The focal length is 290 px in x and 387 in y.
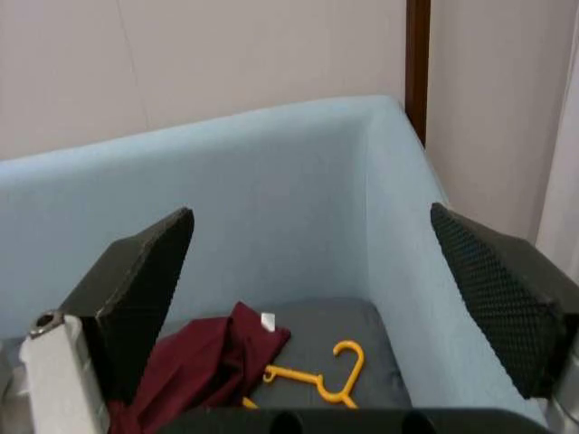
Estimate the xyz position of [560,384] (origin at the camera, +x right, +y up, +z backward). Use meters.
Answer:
(0.067, -0.030, -0.071)

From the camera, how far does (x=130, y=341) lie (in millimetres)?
83

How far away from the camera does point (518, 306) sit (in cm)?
7.9

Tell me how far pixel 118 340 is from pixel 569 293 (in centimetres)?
11.6

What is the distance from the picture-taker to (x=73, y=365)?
65 mm

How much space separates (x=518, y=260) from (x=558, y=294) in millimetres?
13

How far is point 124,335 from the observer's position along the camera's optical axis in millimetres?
80

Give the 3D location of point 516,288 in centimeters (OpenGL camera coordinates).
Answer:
(6.3, -1.4, -7.9)

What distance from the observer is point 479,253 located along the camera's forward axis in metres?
0.09

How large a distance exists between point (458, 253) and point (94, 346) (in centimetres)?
11.7

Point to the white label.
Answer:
[268, 320]

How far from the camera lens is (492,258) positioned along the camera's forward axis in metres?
0.09

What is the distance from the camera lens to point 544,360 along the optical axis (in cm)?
7.2

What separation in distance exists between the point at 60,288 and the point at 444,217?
32.50 inches

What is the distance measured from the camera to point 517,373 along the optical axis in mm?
81
